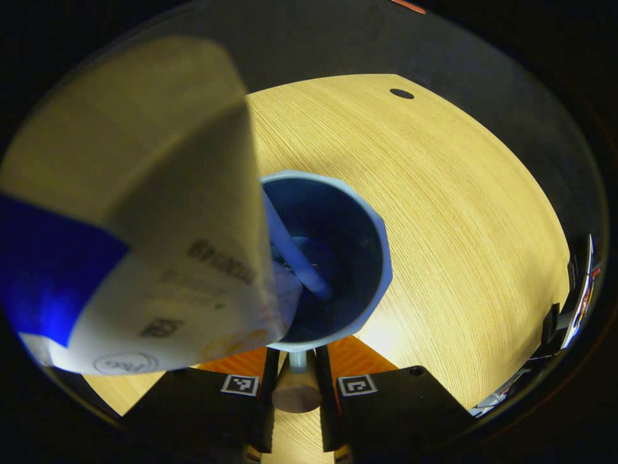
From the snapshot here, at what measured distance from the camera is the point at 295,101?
0.978 feet

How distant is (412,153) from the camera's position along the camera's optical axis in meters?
0.245

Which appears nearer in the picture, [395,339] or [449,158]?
[395,339]

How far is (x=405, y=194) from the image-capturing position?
0.221 meters

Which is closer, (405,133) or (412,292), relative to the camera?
(412,292)

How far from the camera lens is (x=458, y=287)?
0.596ft

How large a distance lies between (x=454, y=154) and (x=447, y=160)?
1.09 inches

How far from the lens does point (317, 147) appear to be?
0.834 ft

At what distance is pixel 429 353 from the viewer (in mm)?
157

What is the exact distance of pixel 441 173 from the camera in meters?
0.231

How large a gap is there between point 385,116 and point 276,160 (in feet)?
0.677

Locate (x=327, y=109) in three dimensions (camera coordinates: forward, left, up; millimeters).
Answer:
(288, -36, 233)

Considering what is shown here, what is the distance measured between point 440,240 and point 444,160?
0.147 meters

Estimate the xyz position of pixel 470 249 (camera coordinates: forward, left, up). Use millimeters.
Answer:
(196, -200, -23)

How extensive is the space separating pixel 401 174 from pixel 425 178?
0.035 m

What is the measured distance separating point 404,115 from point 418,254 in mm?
279

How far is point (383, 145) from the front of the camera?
251 mm

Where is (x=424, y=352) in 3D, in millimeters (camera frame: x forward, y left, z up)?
(158, -126, -143)

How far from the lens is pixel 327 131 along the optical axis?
0.872 feet

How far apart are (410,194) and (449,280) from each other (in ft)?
0.396
